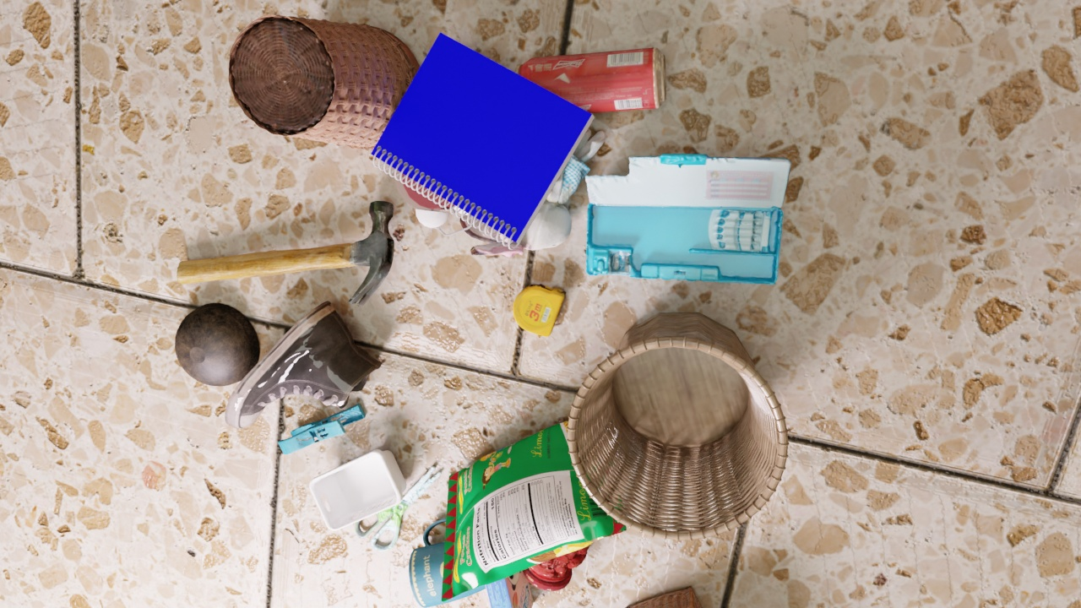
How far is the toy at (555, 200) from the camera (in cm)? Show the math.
Edges: (469, 233), (606, 132)
Real span: about 20.6 cm
Apparent span = sqrt((606 - 469)^2 + (233 - 132)^2) = 170 px
Focal length: about 770 px
Distance from the camera = focal length * real span / apparent span = 770 * 20.6 / 170 = 93.3 cm
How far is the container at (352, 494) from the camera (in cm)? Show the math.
Edges: (318, 508), (401, 471)
Real span: about 12.8 cm
Apparent span = sqrt((401 - 318)^2 + (508 - 471)^2) = 91 px
Distance from the camera = focal length * real span / apparent span = 770 * 12.8 / 91 = 108.3 cm
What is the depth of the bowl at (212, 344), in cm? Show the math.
Edges: (174, 344), (259, 344)
Real span: about 11.9 cm
Apparent span = 259 - 174 = 85 px
Distance from the camera = focal length * real span / apparent span = 770 * 11.9 / 85 = 107.8 cm
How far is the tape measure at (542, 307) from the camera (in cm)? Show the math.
Edges: (544, 285), (526, 331)
Real span: about 6.3 cm
Apparent span = sqrt((544 - 526)^2 + (331 - 285)^2) = 49 px
Distance from the camera = focal length * real span / apparent span = 770 * 6.3 / 49 = 99.0 cm
